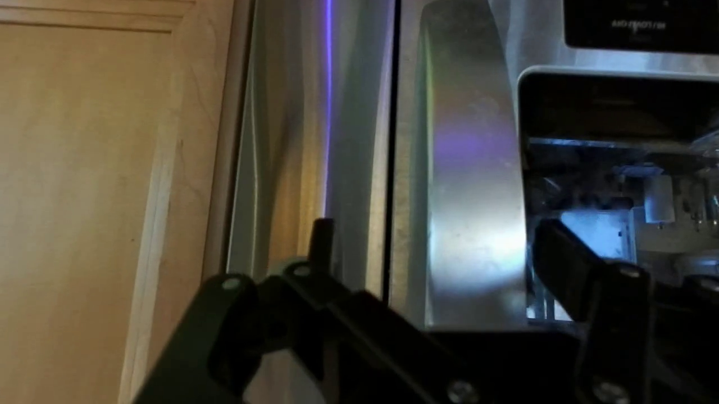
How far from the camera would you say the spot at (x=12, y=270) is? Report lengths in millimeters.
Roughly 269 millimeters.

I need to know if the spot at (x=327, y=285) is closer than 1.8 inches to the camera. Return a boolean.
False

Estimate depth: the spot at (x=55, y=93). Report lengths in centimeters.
The spot at (x=55, y=93) sits about 29.3 centimeters away.

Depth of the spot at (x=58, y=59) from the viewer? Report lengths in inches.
I'd estimate 11.7 inches.

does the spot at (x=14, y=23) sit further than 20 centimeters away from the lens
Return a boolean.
True

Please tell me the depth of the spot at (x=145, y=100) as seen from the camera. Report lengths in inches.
Looks like 11.6 inches.

